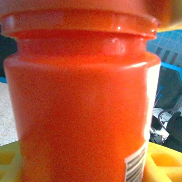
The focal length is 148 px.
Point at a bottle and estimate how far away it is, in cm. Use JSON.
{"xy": [81, 106], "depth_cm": 4.6}
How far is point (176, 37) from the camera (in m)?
0.619
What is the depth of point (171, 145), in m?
0.422
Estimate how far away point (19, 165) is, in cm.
6.0
